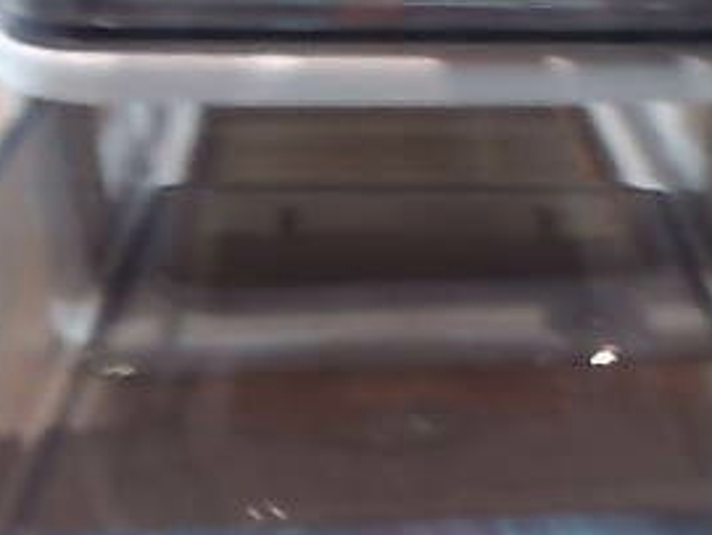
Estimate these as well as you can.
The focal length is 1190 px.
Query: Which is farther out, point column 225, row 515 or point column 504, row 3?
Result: Point column 225, row 515.
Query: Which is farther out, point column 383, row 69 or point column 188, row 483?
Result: Point column 188, row 483.
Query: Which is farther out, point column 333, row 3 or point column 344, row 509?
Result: Point column 344, row 509.
